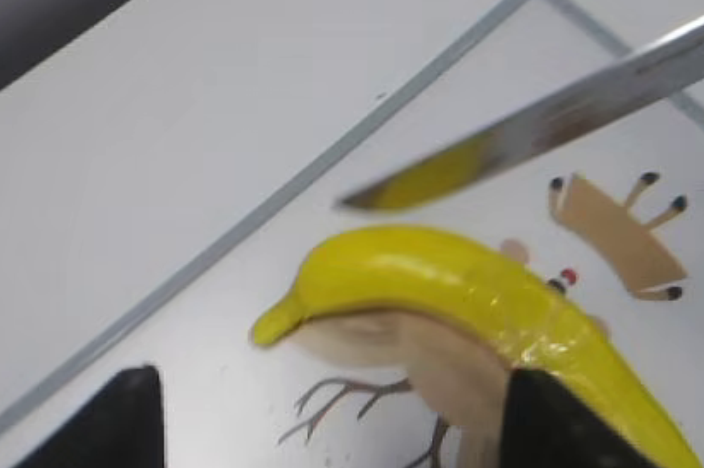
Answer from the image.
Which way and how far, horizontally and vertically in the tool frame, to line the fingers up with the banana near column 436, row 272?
It's 4.2 centimetres to the right and 6.1 centimetres down.
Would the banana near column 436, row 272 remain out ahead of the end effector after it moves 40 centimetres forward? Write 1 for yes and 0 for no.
0
